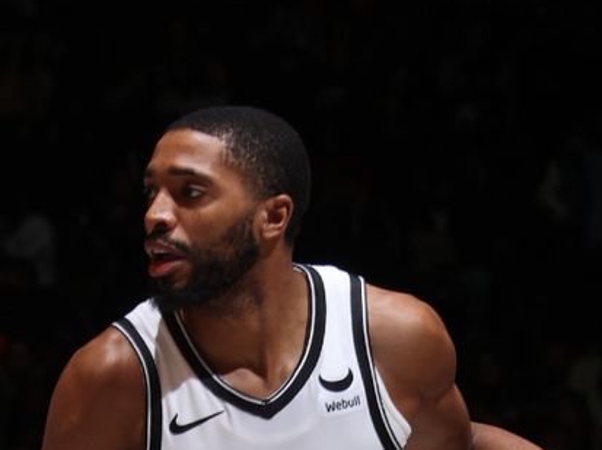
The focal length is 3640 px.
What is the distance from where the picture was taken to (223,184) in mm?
6589

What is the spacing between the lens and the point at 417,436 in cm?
750

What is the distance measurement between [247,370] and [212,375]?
118 millimetres

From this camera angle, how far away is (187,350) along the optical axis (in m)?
6.70

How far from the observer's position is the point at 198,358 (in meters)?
6.72

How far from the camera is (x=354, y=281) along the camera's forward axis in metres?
7.21

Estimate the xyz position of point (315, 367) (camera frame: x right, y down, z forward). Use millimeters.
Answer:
(27, 269, 6847)

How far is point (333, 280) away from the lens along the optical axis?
7.19m

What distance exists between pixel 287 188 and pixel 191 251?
362mm

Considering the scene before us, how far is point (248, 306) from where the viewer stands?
22.3 feet

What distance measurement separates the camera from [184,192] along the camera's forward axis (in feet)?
21.5

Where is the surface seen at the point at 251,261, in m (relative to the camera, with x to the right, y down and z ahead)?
(-0.09, 0.07, 6.71)

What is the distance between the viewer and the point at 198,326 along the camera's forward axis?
678 cm

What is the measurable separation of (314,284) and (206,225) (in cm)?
62

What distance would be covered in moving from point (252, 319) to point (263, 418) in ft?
0.75

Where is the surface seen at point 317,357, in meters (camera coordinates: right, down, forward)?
(0.03, 0.25, 6.87)

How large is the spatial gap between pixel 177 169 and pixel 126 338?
0.33 meters

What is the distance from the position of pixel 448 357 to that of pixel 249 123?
2.55ft
